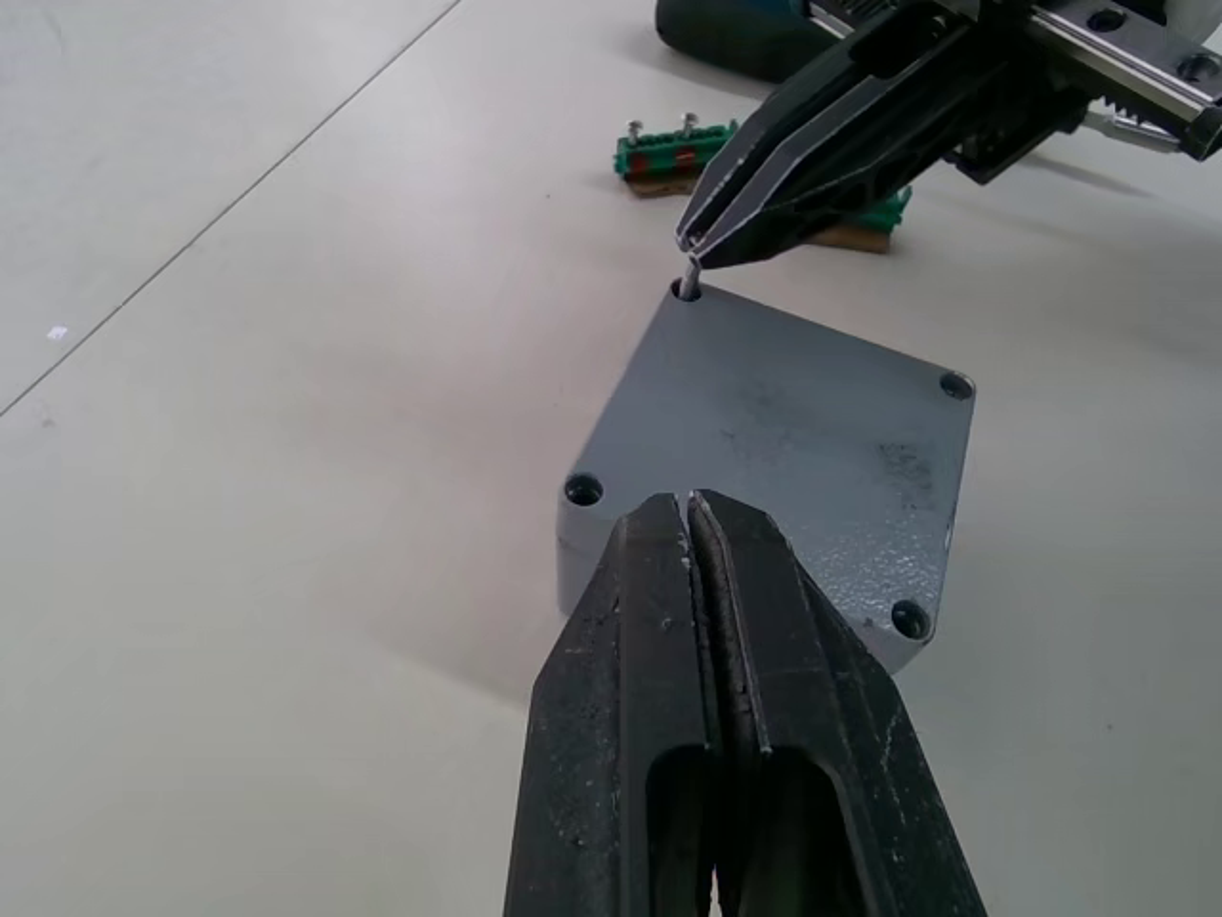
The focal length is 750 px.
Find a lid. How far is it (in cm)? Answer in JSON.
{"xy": [802, 434], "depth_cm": 15.2}
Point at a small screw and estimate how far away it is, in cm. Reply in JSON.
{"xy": [688, 279], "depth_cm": 16.5}
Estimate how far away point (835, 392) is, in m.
0.158
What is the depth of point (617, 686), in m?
0.062
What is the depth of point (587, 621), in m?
0.070
